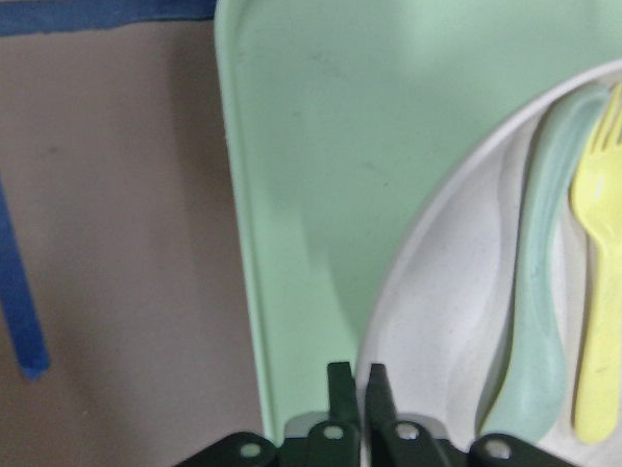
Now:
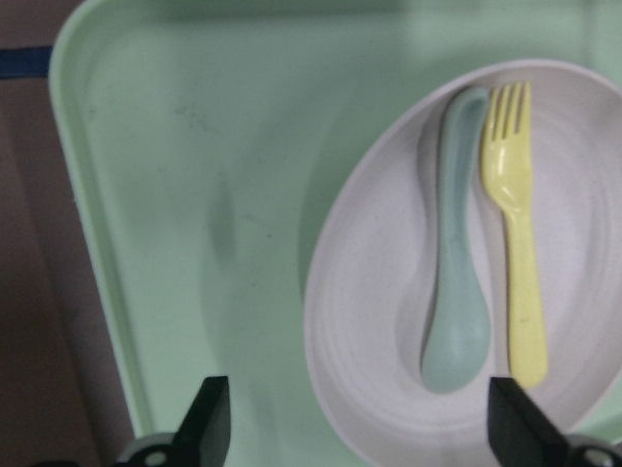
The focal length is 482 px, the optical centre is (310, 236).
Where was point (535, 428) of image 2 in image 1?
on the gripper
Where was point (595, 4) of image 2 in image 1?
out of view
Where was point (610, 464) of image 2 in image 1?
on the gripper
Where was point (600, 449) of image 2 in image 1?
on the gripper
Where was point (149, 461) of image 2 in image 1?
on the gripper
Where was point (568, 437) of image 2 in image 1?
on the gripper
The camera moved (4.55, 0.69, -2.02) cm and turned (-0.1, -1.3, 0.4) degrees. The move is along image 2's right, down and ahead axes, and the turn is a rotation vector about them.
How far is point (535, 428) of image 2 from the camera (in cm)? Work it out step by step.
In image 1: it moves with the camera, so can't triangulate
Depth by eye ≈ 12.4 cm
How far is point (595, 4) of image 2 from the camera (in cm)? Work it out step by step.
In image 1: out of view, so can't triangulate
Depth by eye ≈ 24.8 cm
